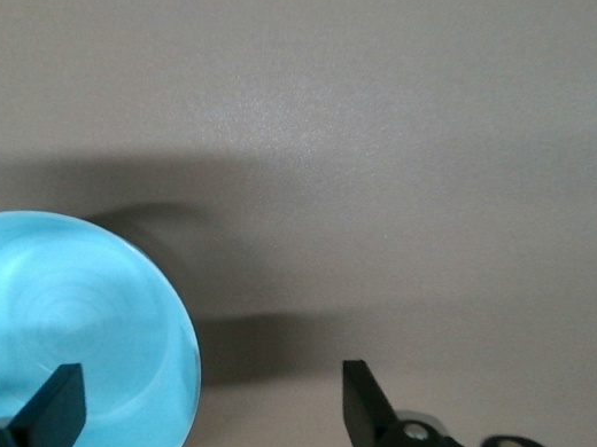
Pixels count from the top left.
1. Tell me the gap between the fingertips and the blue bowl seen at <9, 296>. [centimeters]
10.6 centimeters
